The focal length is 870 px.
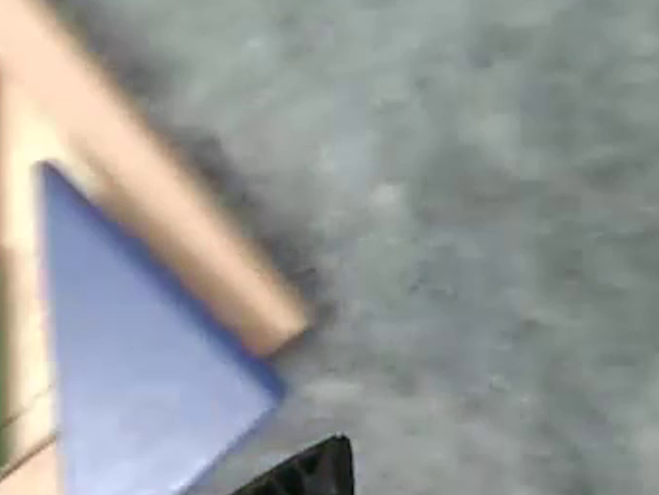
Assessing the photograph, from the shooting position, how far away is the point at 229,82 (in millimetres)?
141

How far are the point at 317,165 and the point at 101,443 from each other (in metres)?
0.06

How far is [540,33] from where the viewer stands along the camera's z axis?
0.439 ft

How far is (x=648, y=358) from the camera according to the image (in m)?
0.14

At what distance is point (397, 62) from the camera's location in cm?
13.8

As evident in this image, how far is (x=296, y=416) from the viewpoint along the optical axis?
0.15 m

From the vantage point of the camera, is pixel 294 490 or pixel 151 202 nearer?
pixel 294 490

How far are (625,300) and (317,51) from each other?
2.47 inches

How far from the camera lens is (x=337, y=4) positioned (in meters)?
0.14

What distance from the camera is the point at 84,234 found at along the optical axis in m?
0.14

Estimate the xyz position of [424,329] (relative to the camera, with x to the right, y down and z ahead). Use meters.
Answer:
(0.016, 0.014, 0.143)

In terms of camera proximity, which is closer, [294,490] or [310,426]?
[294,490]

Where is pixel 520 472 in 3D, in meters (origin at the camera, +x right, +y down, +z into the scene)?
(0.032, 0.038, 0.144)

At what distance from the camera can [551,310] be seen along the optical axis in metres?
0.14

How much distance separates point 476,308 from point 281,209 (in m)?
0.04

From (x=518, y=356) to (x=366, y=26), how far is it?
0.189ft

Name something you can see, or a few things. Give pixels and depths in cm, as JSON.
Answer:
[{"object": "violet triangle", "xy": [136, 378], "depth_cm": 13.4}]
